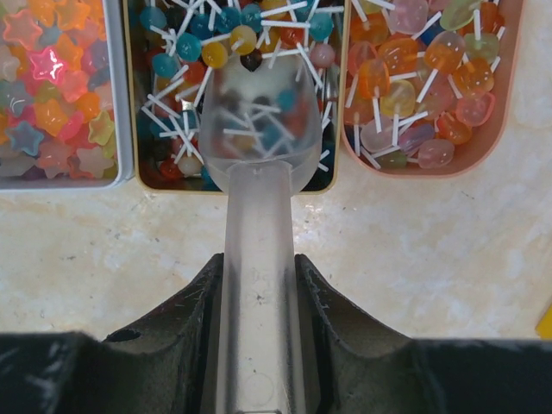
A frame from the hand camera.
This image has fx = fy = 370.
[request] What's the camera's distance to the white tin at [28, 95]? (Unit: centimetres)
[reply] about 22.2 cm
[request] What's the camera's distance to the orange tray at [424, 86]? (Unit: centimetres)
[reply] about 22.1 cm
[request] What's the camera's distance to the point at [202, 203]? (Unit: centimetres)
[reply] about 26.5 cm
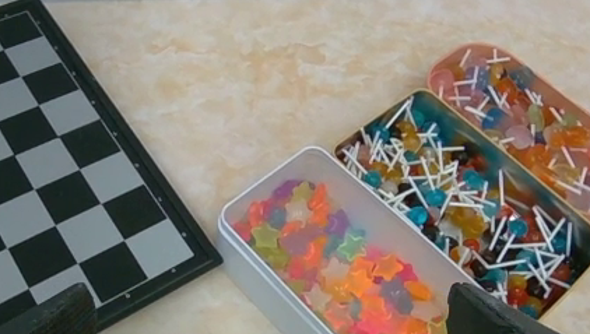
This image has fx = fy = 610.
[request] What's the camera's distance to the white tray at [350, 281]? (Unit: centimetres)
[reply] about 43.4 cm
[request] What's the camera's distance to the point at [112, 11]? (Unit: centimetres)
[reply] about 58.3 cm
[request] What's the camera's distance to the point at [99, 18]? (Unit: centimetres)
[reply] about 57.5 cm
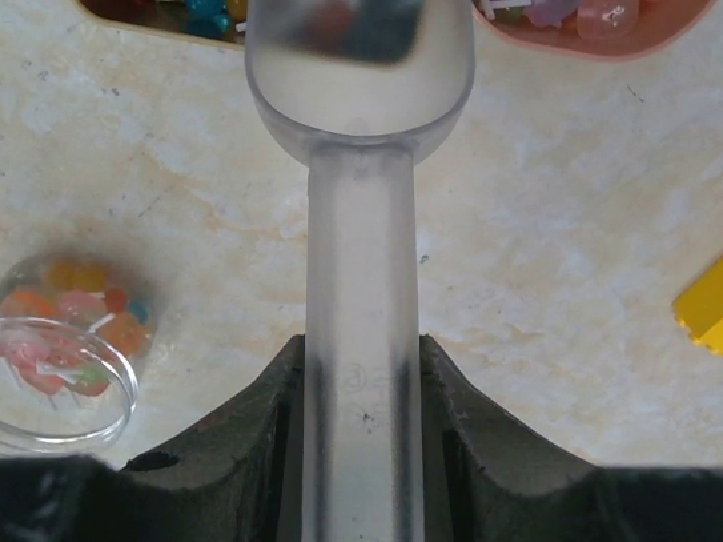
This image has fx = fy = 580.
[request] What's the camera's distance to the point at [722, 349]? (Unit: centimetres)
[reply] about 31.6 cm
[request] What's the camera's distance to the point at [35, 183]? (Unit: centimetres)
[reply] about 26.9 cm
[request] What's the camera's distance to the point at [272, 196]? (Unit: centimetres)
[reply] about 28.0 cm
